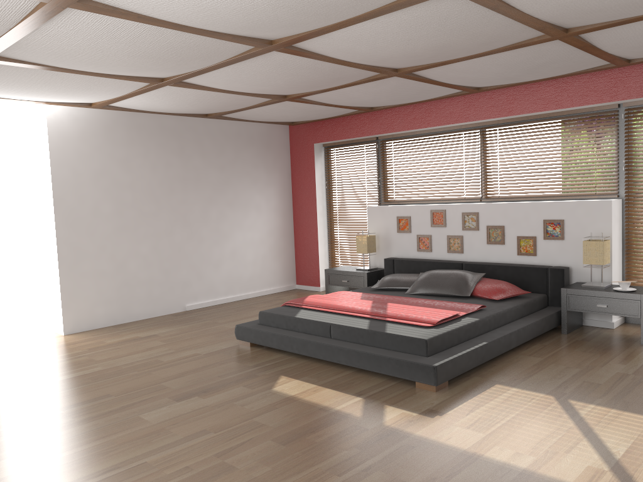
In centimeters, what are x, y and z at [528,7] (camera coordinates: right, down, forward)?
(117, -133, 316)

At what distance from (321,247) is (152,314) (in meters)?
2.54

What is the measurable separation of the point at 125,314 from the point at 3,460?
3.47m

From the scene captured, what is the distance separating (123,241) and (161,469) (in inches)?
157

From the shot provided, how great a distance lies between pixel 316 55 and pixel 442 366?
2364 millimetres

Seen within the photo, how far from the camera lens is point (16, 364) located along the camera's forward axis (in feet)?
15.9

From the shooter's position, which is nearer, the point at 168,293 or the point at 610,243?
the point at 610,243

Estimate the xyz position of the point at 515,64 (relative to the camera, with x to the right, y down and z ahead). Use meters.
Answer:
(1.56, -1.42, 4.47)

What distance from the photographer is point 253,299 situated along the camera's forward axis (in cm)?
756

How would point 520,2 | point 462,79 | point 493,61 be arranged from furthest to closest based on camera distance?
point 462,79
point 493,61
point 520,2

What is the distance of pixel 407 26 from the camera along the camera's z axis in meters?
3.36

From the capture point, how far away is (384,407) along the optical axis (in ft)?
11.5

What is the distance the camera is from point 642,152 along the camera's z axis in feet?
17.1

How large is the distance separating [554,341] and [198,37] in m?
3.79

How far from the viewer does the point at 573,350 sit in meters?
4.56

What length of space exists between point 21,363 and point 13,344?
84 centimetres

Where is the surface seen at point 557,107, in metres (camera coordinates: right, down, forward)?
(2.32, -1.31, 5.48)

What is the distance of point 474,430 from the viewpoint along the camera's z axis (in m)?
3.12

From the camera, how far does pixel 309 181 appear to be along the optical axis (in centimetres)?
796

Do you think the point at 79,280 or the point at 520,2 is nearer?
the point at 520,2

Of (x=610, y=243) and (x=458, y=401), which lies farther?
(x=610, y=243)

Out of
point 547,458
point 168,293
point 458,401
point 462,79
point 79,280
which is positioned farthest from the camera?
point 168,293

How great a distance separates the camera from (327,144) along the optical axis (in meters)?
7.86
